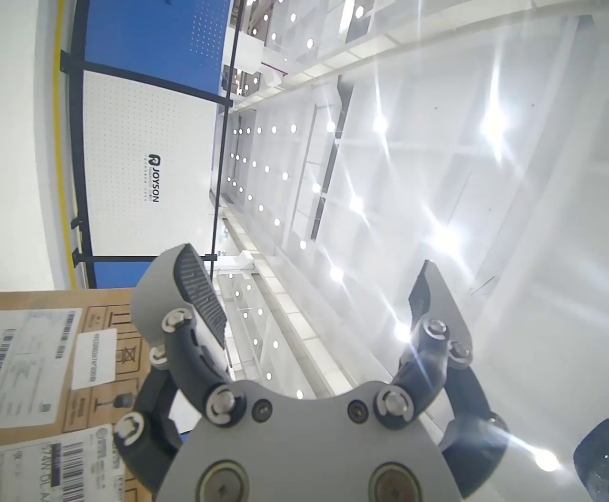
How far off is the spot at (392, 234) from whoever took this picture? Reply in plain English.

I'd say 14.7 feet.

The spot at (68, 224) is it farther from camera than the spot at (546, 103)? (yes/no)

No

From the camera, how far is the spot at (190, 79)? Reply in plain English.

Looks like 5.7 feet.

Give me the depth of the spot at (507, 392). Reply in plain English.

The spot at (507, 392) sits about 9.6 feet away.

